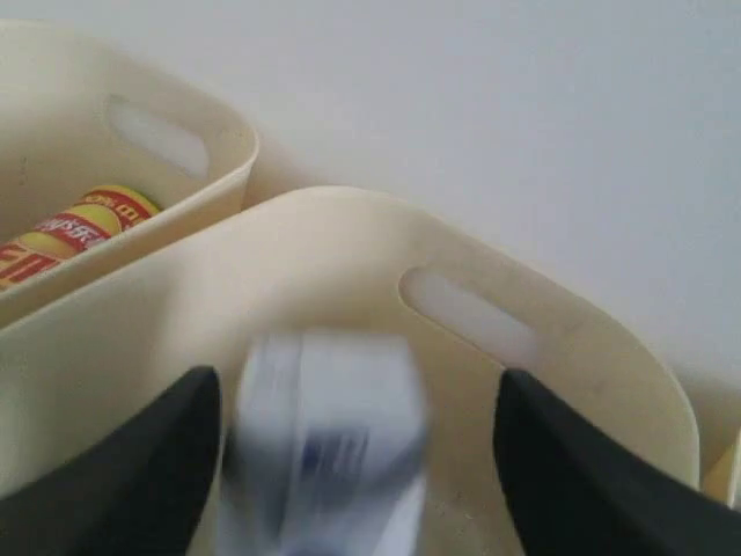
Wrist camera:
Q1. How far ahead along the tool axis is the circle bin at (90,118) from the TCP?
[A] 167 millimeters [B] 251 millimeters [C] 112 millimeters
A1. B

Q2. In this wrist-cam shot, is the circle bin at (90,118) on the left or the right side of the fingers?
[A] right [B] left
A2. B

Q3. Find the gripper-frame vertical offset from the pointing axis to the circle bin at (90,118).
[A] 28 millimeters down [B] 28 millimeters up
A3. B

